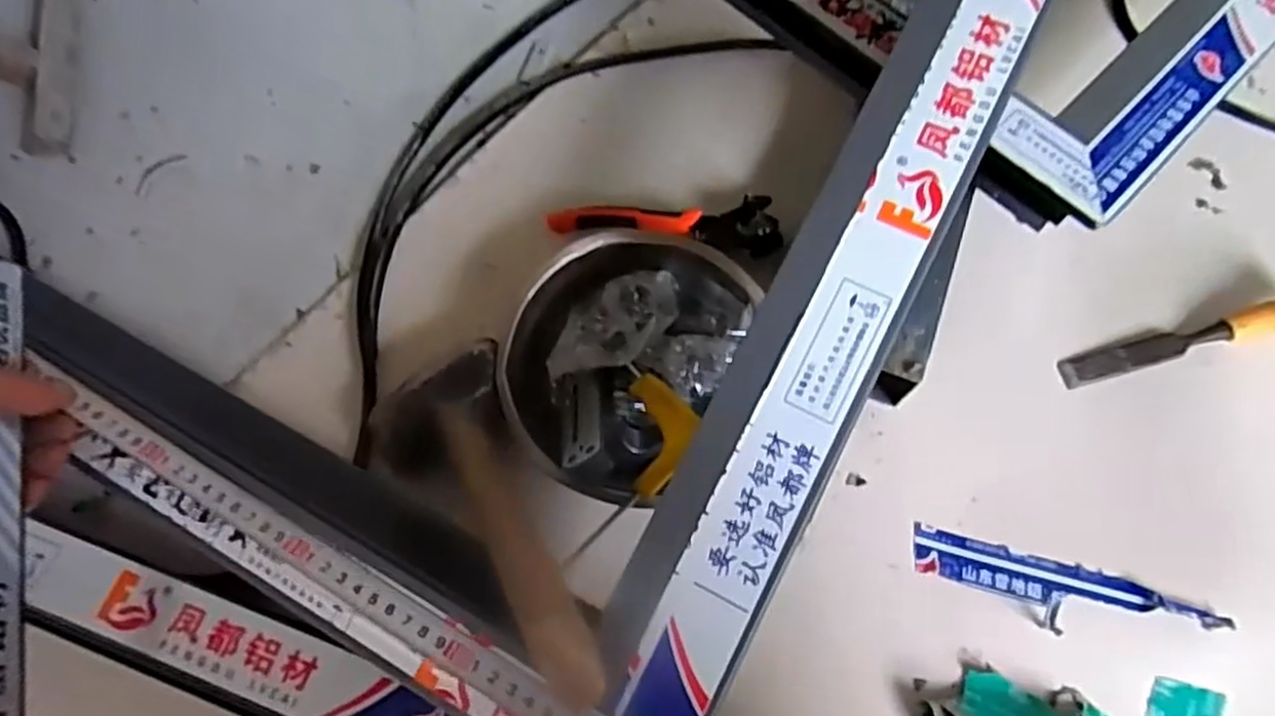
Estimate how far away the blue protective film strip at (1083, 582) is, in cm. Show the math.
Opposite edges: (911, 544), (1234, 629)
Actual span across the view ≈ 21.6 cm
Apparent span = sqrt((1234 - 911)^2 + (629 - 544)^2) = 334 px
Focal length ≈ 740 px
Depth = focal length * actual span / apparent span = 740 * 21.6 / 334 = 47.9 cm
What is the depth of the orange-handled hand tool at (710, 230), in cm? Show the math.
Opposite edges: (545, 218), (784, 239)
Actual span across the view ≈ 18.2 cm
Apparent span = sqrt((784 - 545)^2 + (239 - 218)^2) = 240 px
Depth = focal length * actual span / apparent span = 740 * 18.2 / 240 = 56.1 cm
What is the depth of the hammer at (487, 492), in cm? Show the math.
Opposite edges: (454, 355), (577, 713)
Actual span across the view ≈ 20.9 cm
Apparent span = sqrt((577 - 454)^2 + (713 - 355)^2) = 379 px
Depth = focal length * actual span / apparent span = 740 * 20.9 / 379 = 40.8 cm
